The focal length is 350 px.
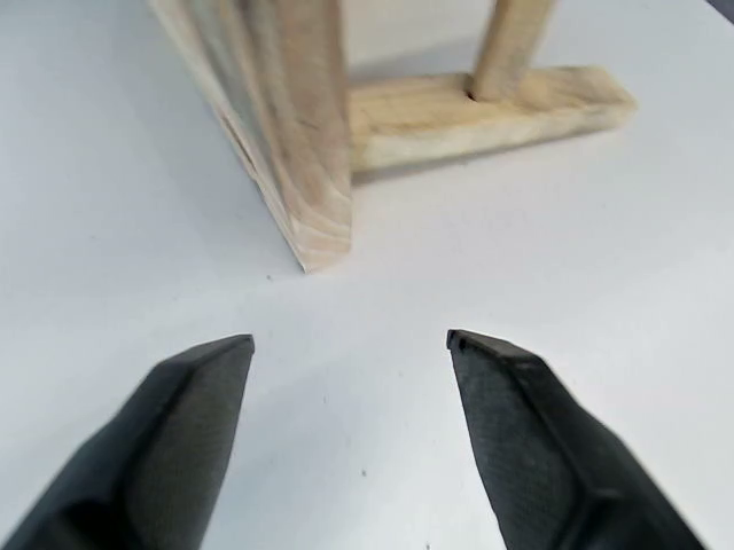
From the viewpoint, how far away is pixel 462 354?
94mm

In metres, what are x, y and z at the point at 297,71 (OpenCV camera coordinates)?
(-0.019, -0.063, 0.097)

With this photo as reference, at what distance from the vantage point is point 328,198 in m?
0.142

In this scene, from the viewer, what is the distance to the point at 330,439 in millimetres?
142

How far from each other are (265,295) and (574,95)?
0.220 meters

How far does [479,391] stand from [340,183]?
96 millimetres

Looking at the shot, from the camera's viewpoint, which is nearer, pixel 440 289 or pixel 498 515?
pixel 498 515

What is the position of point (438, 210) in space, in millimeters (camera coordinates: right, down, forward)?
(41, -50, 194)

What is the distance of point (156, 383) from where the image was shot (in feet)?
0.221

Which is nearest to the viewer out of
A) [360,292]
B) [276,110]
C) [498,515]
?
[498,515]

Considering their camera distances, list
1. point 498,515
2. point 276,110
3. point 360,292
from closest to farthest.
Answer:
point 498,515
point 276,110
point 360,292

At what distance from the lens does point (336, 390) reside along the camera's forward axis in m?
0.150

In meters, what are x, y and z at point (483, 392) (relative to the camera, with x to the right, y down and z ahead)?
(0.027, 0.022, 0.080)

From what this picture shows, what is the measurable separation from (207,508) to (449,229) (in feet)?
0.537

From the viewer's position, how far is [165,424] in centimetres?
6.0

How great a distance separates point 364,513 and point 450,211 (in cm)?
15.3

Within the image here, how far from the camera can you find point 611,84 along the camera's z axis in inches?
8.85

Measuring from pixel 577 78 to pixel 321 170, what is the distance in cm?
19.9

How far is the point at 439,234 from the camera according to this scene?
7.45 inches

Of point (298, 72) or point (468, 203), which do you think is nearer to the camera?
point (298, 72)

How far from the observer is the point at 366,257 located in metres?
0.181

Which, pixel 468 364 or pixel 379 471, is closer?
pixel 468 364

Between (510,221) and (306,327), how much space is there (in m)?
0.128
